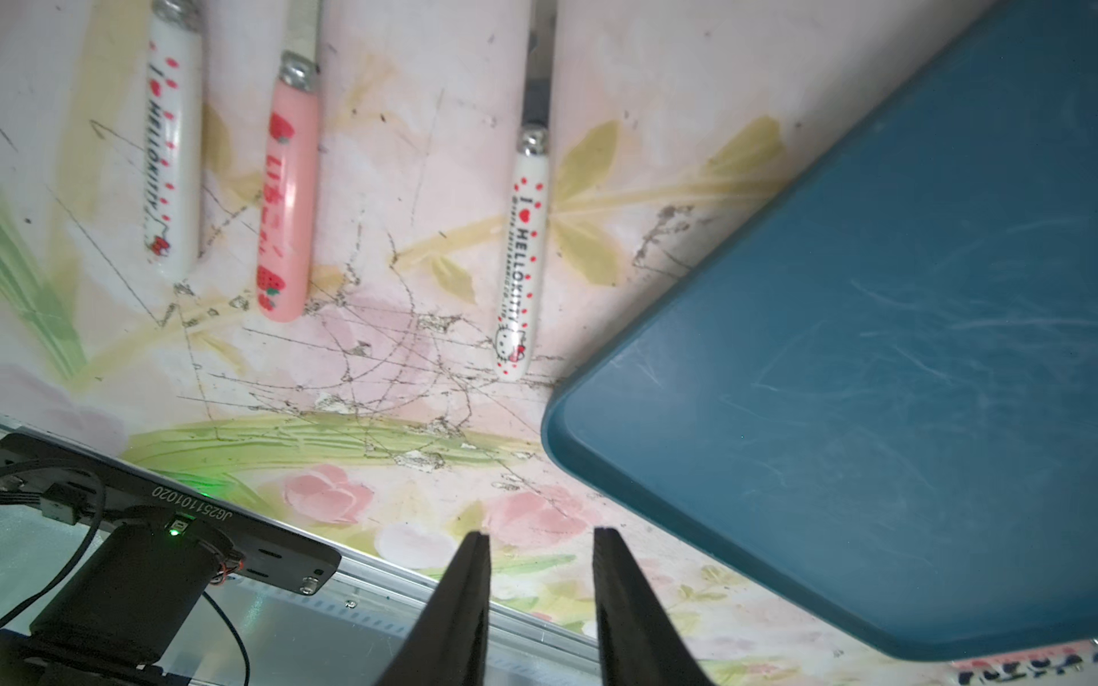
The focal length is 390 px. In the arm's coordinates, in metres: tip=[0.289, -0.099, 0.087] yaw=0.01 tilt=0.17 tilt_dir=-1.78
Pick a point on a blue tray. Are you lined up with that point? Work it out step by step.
Blue tray: pixel (840, 413)
Spot straight below the gripper: (550, 352)
Offset right in the picture ≈ 0.117 m
Offset up in the picture ≈ -0.018 m
Picture right, in the arm's axes = (cos(yaw), sin(yaw)) = (cos(0.01), sin(0.01)) = (1.000, 0.010)
Picture up, in the arm's axes = (-sin(yaw), cos(yaw)) = (-0.010, 1.000)
Move = offset right * picture right + offset up * picture up = 0.117 * (1.000, 0.010) + (-0.018) * (-0.010, 1.000) = (0.117, -0.017) m
Goal = tip + move = (0.289, -0.099) + (0.117, -0.017) = (0.406, -0.116) m
Length of the move = sqrt(0.117^2 + (-0.017)^2) = 0.118 m
Lined up (within 0.02 m)? 0.118 >= 0.02, so no
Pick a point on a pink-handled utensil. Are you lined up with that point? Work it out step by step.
Pink-handled utensil: pixel (291, 163)
Spot straight below the gripper: (550, 352)
Offset right in the picture ≈ -0.072 m
Offset up in the picture ≈ 0.070 m
Picture right, in the arm's axes = (cos(yaw), sin(yaw)) = (cos(0.01), sin(0.01)) = (1.000, 0.010)
Picture up, in the arm's axes = (-sin(yaw), cos(yaw)) = (-0.010, 1.000)
Move = offset right * picture right + offset up * picture up = -0.072 * (1.000, 0.010) + 0.070 * (-0.010, 1.000) = (-0.073, 0.069) m
Goal = tip + move = (0.289, -0.099) + (-0.073, 0.069) = (0.216, -0.030) m
Length of the move = sqrt((-0.073)^2 + 0.069^2) = 0.100 m
Lined up (within 0.02 m)? 0.100 >= 0.02, so no
